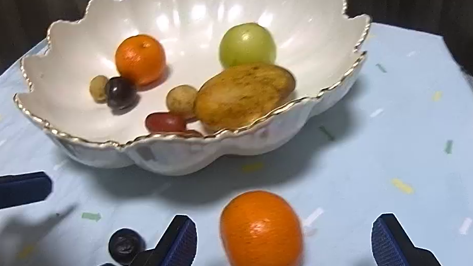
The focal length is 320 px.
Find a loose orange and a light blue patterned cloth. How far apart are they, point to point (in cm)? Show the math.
Loose orange: at (260, 236), depth ≈ 13.0 cm
Light blue patterned cloth: at (408, 151), depth ≈ 21.4 cm
Difference in the image plane ≈ 10.3 cm
Depth difference = 21.4 - 13.0 = 8.4 cm
Total distance = sqrt(difference in the image plane^2 + depth difference^2) = sqrt(10.3^2 + 8.4^2) = 13.3 cm
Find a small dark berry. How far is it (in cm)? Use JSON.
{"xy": [126, 245], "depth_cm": 15.2}
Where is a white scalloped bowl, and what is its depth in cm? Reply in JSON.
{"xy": [72, 47], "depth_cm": 24.7}
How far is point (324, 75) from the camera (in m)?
0.24
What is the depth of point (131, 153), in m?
0.14
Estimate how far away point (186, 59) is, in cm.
29.8
